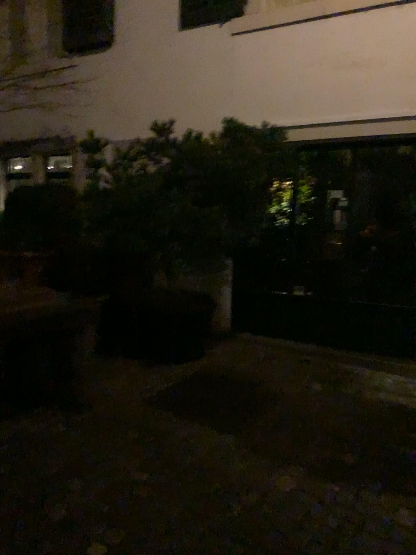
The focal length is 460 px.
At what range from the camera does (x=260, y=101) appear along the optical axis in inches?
175

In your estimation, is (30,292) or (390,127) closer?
(30,292)

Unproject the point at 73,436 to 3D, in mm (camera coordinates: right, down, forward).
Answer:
(-795, 979, 2754)

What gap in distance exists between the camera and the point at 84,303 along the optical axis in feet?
9.84

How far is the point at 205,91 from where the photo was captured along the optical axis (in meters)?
4.70

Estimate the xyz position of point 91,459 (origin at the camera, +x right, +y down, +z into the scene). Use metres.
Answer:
(-0.63, 1.03, 2.52)

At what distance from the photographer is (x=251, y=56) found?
4.45 metres

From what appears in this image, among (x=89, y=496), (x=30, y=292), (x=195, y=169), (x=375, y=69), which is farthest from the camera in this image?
(x=375, y=69)

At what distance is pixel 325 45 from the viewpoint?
4066mm

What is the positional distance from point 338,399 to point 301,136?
2341 mm

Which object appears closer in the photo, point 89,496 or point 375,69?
point 89,496

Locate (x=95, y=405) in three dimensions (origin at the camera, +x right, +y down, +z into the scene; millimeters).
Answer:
(-765, 917, 3164)

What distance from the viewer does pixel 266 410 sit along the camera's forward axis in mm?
3277

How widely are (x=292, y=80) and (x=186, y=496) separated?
142 inches

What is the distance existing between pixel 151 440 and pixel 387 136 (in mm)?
3100

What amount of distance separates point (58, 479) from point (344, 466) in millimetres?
1551

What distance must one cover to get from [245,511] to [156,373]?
1789 millimetres

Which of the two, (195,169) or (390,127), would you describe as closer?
(195,169)

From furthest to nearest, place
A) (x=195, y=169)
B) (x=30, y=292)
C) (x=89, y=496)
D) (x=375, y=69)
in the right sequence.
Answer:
(x=375, y=69) → (x=195, y=169) → (x=30, y=292) → (x=89, y=496)

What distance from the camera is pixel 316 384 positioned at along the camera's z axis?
3.74 meters

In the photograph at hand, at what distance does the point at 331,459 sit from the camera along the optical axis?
2674mm

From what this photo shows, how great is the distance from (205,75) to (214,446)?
359cm

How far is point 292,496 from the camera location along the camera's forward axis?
2299mm
